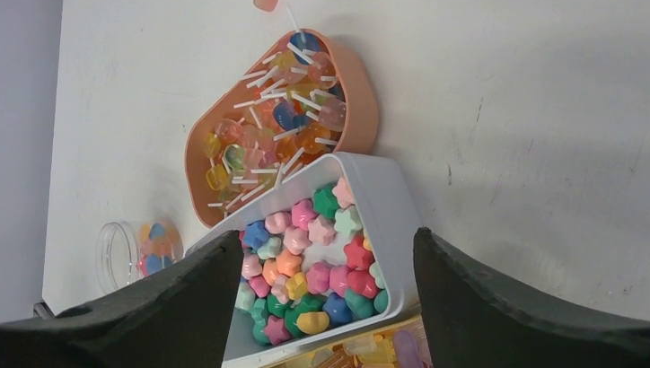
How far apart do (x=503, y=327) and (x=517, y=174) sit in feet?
0.543

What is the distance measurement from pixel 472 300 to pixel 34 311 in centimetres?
103.1

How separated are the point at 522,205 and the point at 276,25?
0.835 feet

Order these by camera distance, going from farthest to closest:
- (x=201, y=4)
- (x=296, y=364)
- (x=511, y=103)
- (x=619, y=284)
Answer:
1. (x=201, y=4)
2. (x=296, y=364)
3. (x=511, y=103)
4. (x=619, y=284)

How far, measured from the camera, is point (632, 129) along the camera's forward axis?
18.3 centimetres

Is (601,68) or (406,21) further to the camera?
(406,21)

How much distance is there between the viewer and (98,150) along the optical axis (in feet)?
2.010

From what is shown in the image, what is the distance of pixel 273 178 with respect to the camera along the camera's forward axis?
28.6 cm

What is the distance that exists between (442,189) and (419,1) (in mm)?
126

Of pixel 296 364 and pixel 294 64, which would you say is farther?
pixel 296 364

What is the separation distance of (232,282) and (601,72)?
0.660 feet

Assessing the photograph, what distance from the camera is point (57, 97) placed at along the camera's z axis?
2.463 ft

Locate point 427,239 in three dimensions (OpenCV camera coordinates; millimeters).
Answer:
(34, 18, 127)

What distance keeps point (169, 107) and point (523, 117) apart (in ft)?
1.294

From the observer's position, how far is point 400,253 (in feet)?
0.704

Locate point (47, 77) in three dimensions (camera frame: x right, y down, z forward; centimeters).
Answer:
(-55.2, -21.1, 77.4)

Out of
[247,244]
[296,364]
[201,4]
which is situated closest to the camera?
[296,364]

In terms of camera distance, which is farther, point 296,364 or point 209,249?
point 296,364

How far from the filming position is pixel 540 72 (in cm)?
20.9

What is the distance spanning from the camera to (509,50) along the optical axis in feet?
0.722

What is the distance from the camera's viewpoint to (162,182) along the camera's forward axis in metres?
0.478

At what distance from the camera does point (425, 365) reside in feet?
0.757

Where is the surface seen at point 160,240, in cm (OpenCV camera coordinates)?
(-18.5, 6.4, 43.4)
